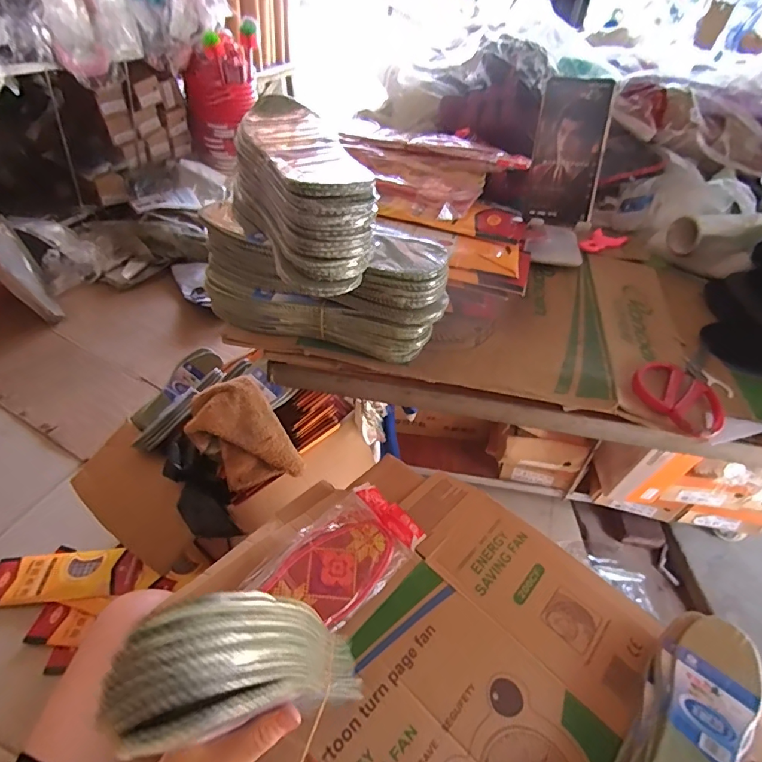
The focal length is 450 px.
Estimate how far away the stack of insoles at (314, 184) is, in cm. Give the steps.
Edges: (298, 101), (298, 293)
True size ~ 16.0 cm
Size in pixels = 293 - 101 = 192 px
Distance from the camera = focal length * true size / size in pixels = 450 * 16.0 / 192 = 37.5 cm
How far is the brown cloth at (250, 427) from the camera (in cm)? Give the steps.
Edges: (209, 388), (264, 483)
True size ~ 19.1 cm
Size in pixels = sqrt((264 - 209)**2 + (483 - 388)**2) = 110 px
Distance from the camera = focal length * true size / size in pixels = 450 * 19.1 / 110 = 78.1 cm
